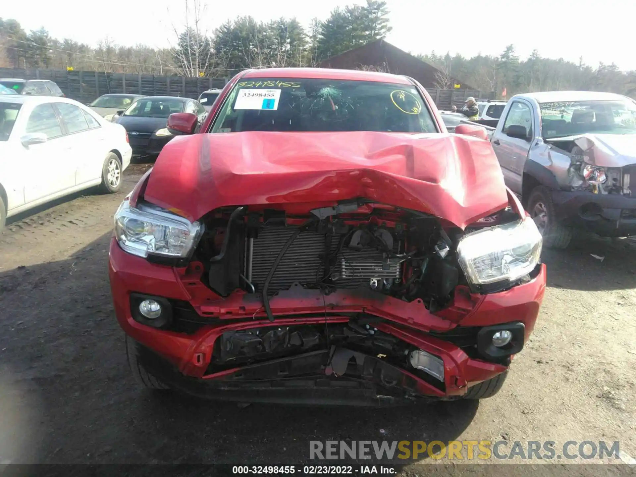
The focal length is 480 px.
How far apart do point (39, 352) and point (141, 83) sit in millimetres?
29983

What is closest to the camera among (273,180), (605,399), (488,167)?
(273,180)

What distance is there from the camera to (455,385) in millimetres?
2250

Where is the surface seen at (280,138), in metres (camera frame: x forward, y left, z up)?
(2.67, 0.21, 0.56)

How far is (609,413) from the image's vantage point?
288 cm

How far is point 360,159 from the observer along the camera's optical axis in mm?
2357

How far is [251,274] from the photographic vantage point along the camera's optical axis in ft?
7.91

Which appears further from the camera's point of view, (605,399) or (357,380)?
(605,399)

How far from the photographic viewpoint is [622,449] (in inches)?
101

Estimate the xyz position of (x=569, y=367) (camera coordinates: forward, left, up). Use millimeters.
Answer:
(3365, -1771, -906)

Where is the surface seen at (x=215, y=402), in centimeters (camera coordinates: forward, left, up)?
(285, 61, -98)

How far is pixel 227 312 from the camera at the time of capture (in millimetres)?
2225

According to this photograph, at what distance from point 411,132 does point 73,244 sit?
402 centimetres

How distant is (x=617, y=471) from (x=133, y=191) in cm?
285

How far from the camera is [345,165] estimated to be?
7.37ft

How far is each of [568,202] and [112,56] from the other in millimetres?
53634

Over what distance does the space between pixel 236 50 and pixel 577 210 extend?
4567cm

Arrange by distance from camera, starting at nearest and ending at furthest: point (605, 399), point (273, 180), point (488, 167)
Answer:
1. point (273, 180)
2. point (488, 167)
3. point (605, 399)

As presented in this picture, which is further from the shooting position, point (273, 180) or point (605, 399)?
point (605, 399)

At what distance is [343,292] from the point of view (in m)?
2.36

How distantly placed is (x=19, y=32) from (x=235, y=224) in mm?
71918

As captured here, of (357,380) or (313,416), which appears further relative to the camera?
(313,416)

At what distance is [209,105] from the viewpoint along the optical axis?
16.4m
